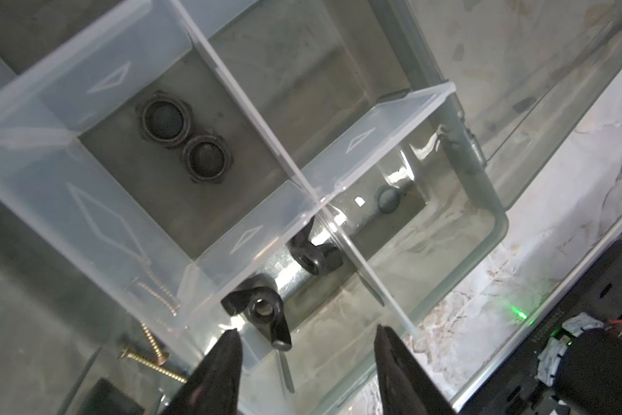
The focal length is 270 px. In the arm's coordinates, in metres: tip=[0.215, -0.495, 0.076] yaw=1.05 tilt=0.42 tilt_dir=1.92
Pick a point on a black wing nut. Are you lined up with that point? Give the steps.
Black wing nut: at (262, 307)
Spot straight below the gripper: (276, 271)
Error right in the image ≈ -0.010 m
Error up in the image ≈ -0.014 m
Image right, in the arm's axes = (cos(yaw), sin(yaw)) = (cos(1.05), sin(1.05)) = (0.498, 0.867)
Image up, in the arm's axes = (-sin(yaw), cos(yaw)) = (-0.867, 0.498)
Move = error right * image right + error up * image up = -0.010 * (0.498, 0.867) + (-0.014) * (-0.867, 0.498) = (0.007, -0.016) m
New position = tip + move = (0.215, -0.495) + (0.007, -0.016) = (0.222, -0.511) m
Length of the move = sqrt(0.007^2 + (-0.016)^2) = 0.017 m
Lined up (within 0.02 m)? 0.017 < 0.02, so yes
